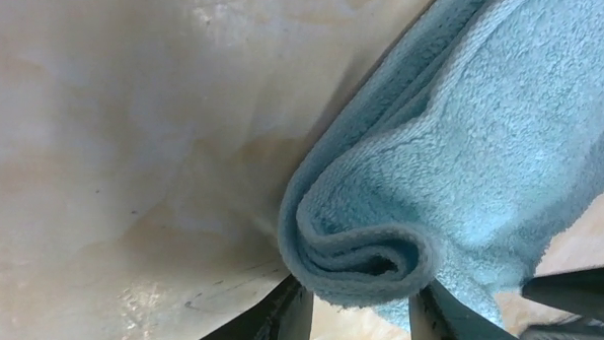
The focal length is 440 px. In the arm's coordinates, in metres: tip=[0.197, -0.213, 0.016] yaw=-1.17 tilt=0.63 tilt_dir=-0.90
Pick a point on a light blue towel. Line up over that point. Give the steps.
Light blue towel: at (545, 68)
Spot straight below the gripper: (338, 255)
Gap right in the picture ≈ 0.072 m
Gap up in the picture ≈ 0.057 m
Picture right, in the arm's axes = (cos(yaw), sin(yaw)) = (cos(-1.17), sin(-1.17)) = (0.390, -0.921)
Picture up, in the arm's axes = (-sin(yaw), cos(yaw)) = (0.921, 0.390)
Move = gap right * picture right + gap up * picture up = 0.072 * (0.390, -0.921) + 0.057 * (0.921, 0.390) = (0.081, -0.044) m
Target = tip + move = (0.197, -0.213) + (0.081, -0.044) = (0.278, -0.257) m
Distance to move = sqrt(0.081^2 + (-0.044)^2) = 0.092 m
Lined up before moving (within 0.02 m)? 0.092 >= 0.02, so no
